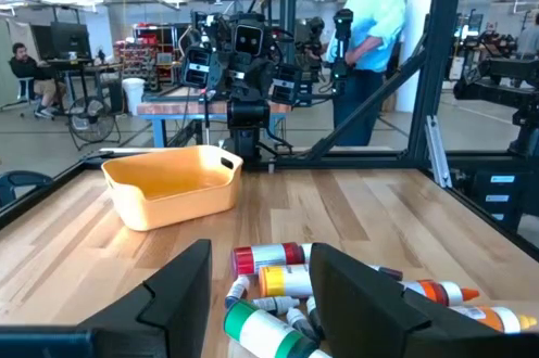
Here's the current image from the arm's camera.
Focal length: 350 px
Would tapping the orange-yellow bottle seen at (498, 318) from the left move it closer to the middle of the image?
no
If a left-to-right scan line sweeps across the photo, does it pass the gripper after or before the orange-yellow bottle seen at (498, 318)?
before
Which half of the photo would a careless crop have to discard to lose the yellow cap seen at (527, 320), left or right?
right
